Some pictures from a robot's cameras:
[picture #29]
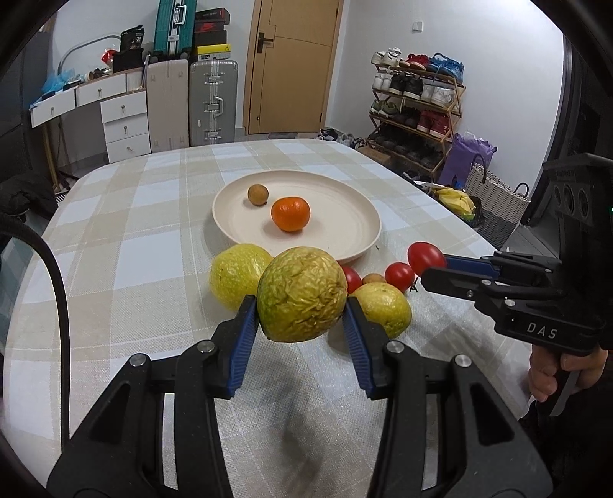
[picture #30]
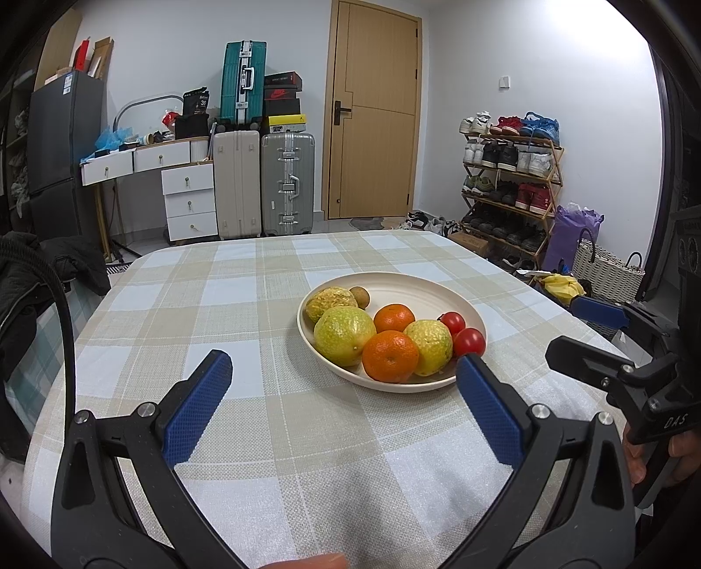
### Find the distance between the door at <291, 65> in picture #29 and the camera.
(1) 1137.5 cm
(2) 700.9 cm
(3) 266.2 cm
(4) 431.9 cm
3

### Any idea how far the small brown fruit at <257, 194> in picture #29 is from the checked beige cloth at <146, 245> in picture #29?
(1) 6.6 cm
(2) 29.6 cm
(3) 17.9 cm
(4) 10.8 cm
3

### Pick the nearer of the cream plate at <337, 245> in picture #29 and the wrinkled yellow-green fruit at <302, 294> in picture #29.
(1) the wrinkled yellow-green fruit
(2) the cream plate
1

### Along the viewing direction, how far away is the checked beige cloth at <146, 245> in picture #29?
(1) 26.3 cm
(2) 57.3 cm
1

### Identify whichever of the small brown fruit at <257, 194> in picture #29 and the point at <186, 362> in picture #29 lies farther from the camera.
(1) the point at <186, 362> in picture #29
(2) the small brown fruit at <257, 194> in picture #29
2

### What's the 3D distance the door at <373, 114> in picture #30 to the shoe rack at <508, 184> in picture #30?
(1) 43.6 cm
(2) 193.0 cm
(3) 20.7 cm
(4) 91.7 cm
2

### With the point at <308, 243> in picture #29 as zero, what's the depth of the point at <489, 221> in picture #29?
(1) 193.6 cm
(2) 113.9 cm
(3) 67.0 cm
3

